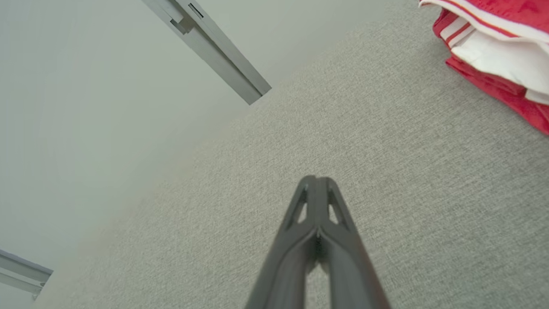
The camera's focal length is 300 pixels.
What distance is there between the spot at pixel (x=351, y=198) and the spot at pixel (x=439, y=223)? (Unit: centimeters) Roughly 5.9 centimeters.
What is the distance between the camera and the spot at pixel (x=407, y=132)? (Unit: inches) Roughly 7.8 inches.
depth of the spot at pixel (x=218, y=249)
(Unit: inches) Roughly 10.4 inches.
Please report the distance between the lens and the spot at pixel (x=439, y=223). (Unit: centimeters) Roughly 14.9 centimeters.
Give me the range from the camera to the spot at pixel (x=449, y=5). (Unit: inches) Roughly 7.2 inches.
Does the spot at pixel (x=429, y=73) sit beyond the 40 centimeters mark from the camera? No.
